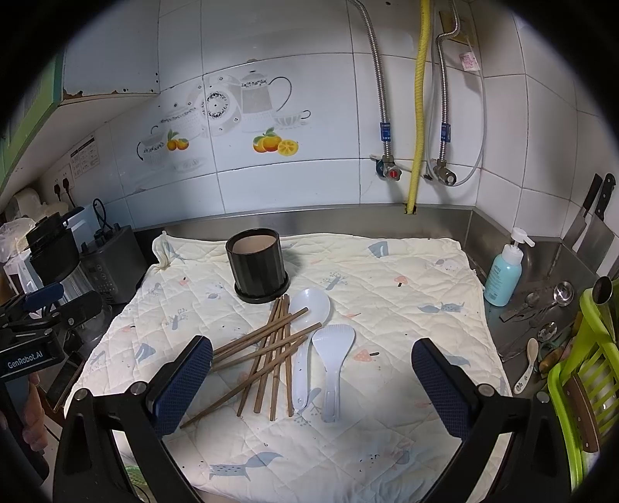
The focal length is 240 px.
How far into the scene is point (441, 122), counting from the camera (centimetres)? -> Point (441, 122) sits about 37.9 centimetres away.
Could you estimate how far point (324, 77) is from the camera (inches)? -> Depth: 14.8 inches.
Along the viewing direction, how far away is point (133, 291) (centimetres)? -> About 48.5 centimetres.
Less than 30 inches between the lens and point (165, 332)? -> yes
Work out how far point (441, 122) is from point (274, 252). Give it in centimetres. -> Close to 44.4 centimetres.
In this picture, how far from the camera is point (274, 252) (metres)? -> About 0.417 metres.
